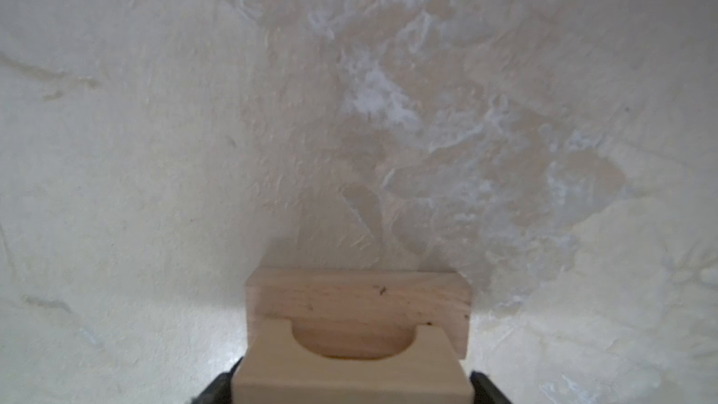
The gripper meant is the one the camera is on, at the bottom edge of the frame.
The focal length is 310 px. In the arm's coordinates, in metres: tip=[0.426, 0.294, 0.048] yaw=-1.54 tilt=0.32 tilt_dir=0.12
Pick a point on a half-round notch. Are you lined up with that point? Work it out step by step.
Half-round notch: at (353, 342)
Where the gripper would land: (348, 396)
Error right in the image ≈ 0.001 m
Error up in the image ≈ 0.010 m
Image right, in the arm's axes = (cos(yaw), sin(yaw)) = (cos(-1.54), sin(-1.54)) = (0.031, -1.000)
Image up, in the arm's axes = (-sin(yaw), cos(yaw)) = (1.000, 0.031)
Move = error right × image right + error up × image up = 0.001 × (0.031, -1.000) + 0.010 × (1.000, 0.031) = (0.010, -0.001) m
Goal = tip + move = (0.426, 0.294) + (0.010, -0.001) = (0.436, 0.293) m
Distance to move = √(0.010² + (-0.001)²) = 0.010 m
Lined up (within 0.02 m)? 0.010 < 0.02, so yes
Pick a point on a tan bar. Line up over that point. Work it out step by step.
Tan bar: at (359, 300)
Where the gripper would land: (348, 396)
Error right in the image ≈ 0.004 m
Error up in the image ≈ 0.024 m
Image right, in the arm's axes = (cos(yaw), sin(yaw)) = (cos(-1.54), sin(-1.54)) = (0.031, -1.000)
Image up, in the arm's axes = (-sin(yaw), cos(yaw)) = (1.000, 0.031)
Move = error right × image right + error up × image up = 0.004 × (0.031, -1.000) + 0.024 × (1.000, 0.031) = (0.024, -0.003) m
Goal = tip + move = (0.426, 0.294) + (0.024, -0.003) = (0.450, 0.291) m
Distance to move = √(0.024² + (-0.003)²) = 0.024 m
Already lined up (within 0.02 m)? 0.024 ≥ 0.02, so no
